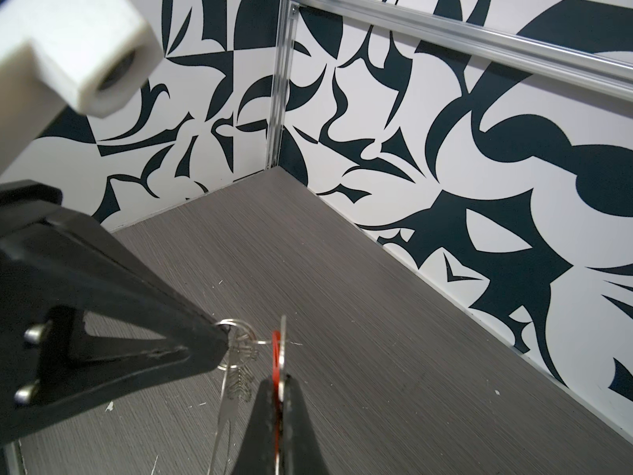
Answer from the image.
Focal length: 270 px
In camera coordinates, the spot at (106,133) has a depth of 48.5 cm.
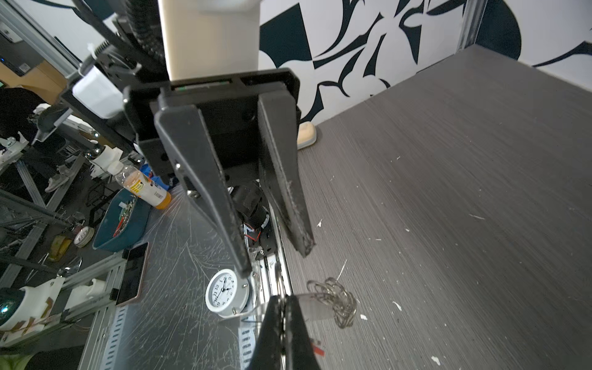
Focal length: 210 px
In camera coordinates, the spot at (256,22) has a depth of 11.8 cm.
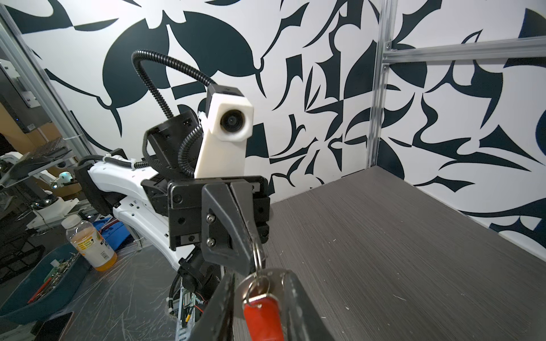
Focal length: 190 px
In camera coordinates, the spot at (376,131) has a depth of 81.3 cm.
